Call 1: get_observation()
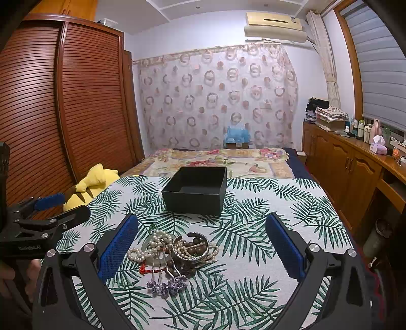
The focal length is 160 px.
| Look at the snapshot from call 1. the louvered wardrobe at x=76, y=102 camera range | 0.73 meters |
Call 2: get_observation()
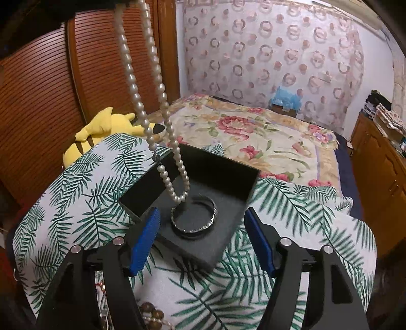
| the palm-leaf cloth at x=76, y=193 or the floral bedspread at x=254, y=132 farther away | The floral bedspread |
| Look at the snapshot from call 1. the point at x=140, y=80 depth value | 2.01 meters |
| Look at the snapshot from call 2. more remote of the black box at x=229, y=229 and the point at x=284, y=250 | The black box at x=229, y=229 |
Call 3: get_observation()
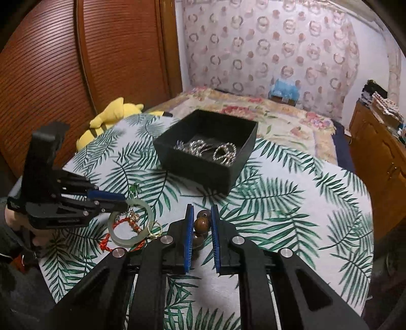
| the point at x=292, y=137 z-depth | 0.80 meters |
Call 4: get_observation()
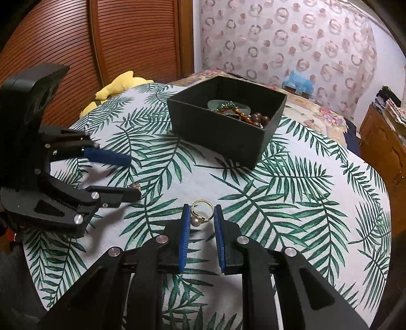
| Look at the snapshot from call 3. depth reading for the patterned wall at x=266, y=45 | 1.28 meters |
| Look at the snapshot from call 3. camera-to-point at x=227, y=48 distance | 1.51 meters |
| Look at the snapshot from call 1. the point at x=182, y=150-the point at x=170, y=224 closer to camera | The point at x=170, y=224 |
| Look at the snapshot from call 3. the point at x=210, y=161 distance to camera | 0.19 meters |
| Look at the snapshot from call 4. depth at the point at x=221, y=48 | 1.60 meters |
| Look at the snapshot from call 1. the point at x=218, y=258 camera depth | 0.23 meters |
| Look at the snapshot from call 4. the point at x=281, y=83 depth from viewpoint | 1.52 meters |
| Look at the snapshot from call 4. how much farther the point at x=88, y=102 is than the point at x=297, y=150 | 0.50 meters |
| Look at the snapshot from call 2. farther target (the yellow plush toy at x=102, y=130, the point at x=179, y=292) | The yellow plush toy at x=102, y=130 |
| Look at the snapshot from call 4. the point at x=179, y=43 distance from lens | 0.98 meters |
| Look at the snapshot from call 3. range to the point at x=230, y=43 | 1.45 meters |
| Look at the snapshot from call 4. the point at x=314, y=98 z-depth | 1.37 meters |
